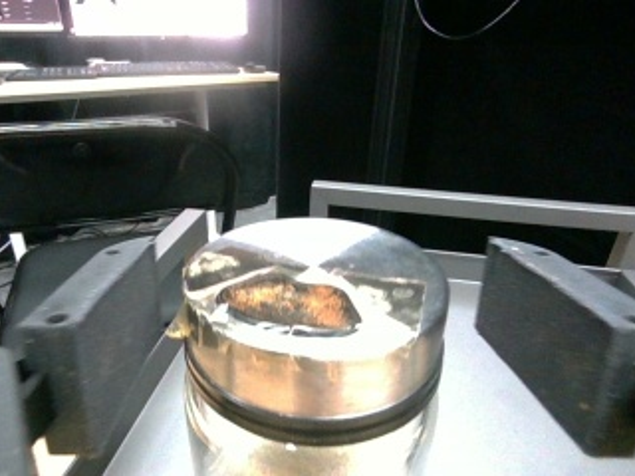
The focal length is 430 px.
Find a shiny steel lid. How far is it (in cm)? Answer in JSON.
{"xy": [308, 324], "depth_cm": 6.5}
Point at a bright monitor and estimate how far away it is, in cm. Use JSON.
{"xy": [133, 24], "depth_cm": 175.9}
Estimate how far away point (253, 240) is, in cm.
8.9
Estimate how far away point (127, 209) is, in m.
0.74
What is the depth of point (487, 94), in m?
0.99
